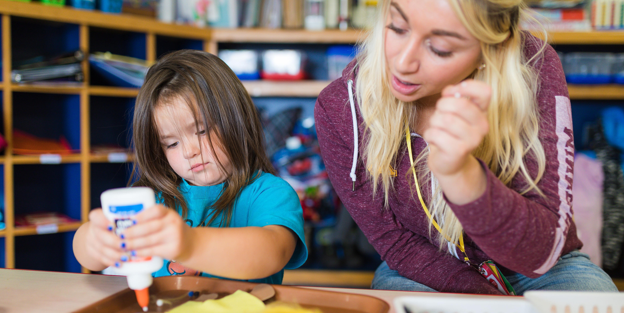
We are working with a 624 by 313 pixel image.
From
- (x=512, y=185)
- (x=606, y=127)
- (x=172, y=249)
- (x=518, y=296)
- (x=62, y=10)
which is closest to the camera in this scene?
(x=172, y=249)

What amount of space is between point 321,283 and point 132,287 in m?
2.14

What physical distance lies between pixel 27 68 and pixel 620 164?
295 centimetres

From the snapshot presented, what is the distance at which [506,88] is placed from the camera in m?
0.82

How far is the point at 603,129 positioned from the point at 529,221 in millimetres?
2141

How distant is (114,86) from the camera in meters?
2.25

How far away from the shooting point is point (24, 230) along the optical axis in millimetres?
1899

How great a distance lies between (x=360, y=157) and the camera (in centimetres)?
102

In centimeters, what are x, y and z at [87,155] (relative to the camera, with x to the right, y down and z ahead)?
(-110, -1, 207)

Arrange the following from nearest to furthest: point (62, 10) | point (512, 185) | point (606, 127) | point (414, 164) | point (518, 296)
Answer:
point (518, 296) → point (512, 185) → point (414, 164) → point (62, 10) → point (606, 127)

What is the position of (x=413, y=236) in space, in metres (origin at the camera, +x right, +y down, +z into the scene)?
(0.26, 0.20, 1.07)

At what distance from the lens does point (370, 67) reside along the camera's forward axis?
0.94 meters

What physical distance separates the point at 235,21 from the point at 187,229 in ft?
6.84

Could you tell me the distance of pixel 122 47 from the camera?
7.90 ft

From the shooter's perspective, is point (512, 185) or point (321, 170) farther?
point (321, 170)

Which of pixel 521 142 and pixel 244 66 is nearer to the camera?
pixel 521 142

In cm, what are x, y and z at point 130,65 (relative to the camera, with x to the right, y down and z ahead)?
(-91, -45, 212)

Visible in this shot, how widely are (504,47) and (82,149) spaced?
196cm

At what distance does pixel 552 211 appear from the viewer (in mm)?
739

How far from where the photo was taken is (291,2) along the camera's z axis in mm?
2436

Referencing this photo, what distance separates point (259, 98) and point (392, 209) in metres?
1.86

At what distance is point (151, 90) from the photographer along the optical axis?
3.10 ft

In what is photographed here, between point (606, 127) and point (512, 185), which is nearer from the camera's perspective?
point (512, 185)
